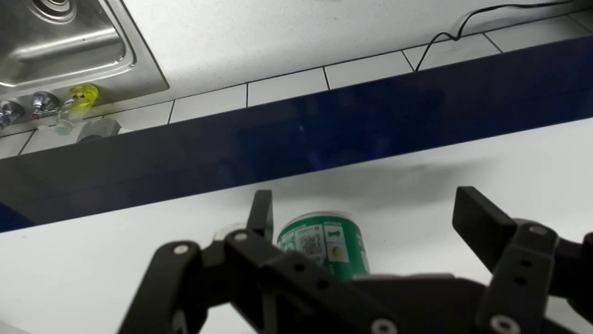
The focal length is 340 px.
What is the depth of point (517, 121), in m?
0.186
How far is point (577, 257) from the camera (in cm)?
10.6
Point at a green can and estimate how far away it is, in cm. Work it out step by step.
Location: (322, 234)
Edge pixels: (291, 221), (367, 260)
Size in the image = sqrt((367 - 291)^2 + (260 - 221)^2) = 85 px
Actual size: about 5.1 cm
Distance = focal length * actual size / size in the image = 340 * 5.1 / 85 = 20.4 cm
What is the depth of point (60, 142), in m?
0.865
